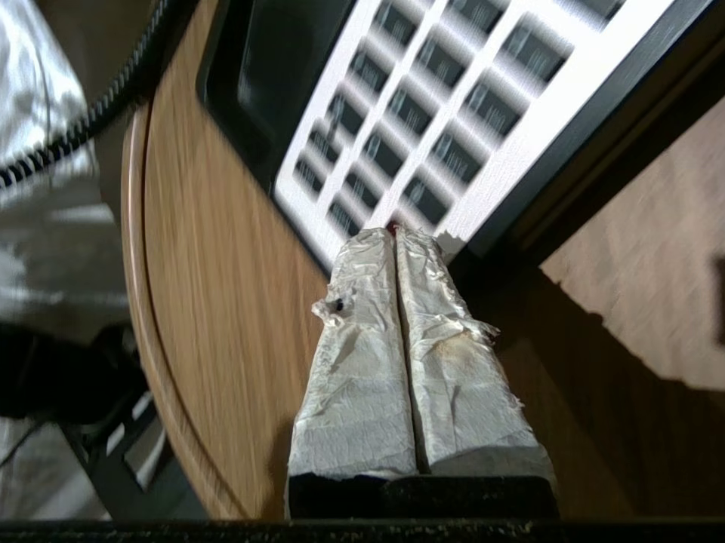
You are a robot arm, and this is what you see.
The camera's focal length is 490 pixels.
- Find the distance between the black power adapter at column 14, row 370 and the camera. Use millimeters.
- approx. 430 mm
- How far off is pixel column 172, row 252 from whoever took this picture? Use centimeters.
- approx. 30.0 cm
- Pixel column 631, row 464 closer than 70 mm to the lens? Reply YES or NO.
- NO
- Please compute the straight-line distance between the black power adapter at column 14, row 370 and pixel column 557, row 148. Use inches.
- approx. 19.5 in
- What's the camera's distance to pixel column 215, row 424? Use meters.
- approx. 0.273 m
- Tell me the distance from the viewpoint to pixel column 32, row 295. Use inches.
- approx. 21.6 in
